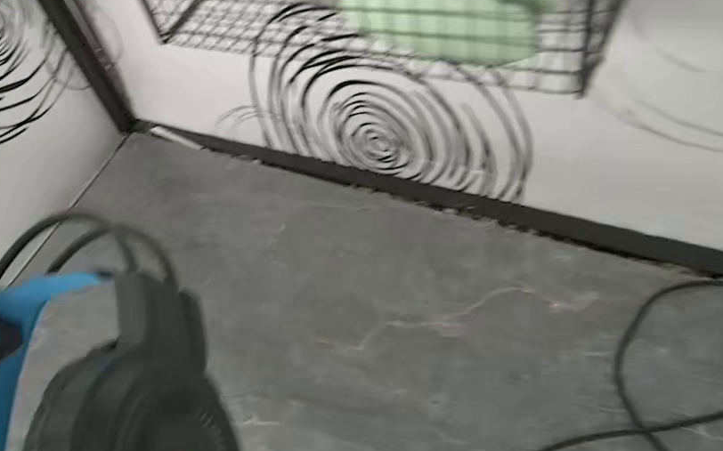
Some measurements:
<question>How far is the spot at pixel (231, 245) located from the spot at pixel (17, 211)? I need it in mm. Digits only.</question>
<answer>358</answer>
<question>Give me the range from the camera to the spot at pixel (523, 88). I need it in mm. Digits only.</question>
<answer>588</answer>
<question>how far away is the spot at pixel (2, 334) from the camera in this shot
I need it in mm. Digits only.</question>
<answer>326</answer>
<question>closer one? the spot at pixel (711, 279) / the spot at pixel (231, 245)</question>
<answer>spot at pixel (711, 279)</answer>
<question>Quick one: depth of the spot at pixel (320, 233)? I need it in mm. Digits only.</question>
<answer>680</answer>
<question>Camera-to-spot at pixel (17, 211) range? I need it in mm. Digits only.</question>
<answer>775</answer>
